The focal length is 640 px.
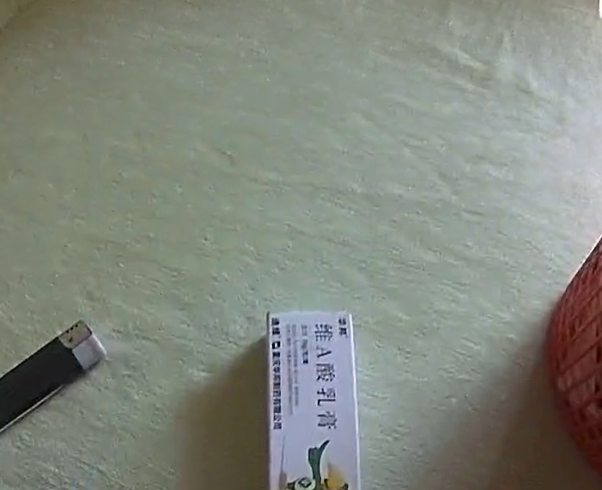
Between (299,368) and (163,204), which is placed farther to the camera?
(163,204)

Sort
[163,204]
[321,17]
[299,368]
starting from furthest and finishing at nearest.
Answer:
1. [321,17]
2. [163,204]
3. [299,368]

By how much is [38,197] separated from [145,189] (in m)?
0.06

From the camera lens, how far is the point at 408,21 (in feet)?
1.50

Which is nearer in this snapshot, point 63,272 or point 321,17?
point 63,272

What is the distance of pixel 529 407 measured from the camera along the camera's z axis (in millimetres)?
305

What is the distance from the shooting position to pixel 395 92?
414 millimetres

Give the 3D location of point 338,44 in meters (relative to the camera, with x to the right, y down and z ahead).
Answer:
(0.028, -0.142, 0.436)

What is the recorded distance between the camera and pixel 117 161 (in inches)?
14.44

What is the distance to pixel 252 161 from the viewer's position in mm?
372

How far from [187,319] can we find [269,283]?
4.6 cm

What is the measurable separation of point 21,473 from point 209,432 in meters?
0.09

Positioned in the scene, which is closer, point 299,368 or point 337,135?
point 299,368

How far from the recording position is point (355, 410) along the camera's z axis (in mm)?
269

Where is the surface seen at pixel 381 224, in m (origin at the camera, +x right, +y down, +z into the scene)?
(0.045, -0.012, 0.355)

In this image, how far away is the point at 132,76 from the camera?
405 mm

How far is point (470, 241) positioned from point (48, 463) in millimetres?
252

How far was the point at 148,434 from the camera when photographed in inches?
11.13

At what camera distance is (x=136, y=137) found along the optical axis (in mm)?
377

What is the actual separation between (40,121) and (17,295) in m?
0.12

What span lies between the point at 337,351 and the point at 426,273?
0.273 feet

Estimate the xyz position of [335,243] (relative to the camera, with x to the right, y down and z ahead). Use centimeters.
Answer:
(1.8, -0.1, 34.6)

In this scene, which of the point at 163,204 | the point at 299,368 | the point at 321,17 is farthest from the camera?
the point at 321,17
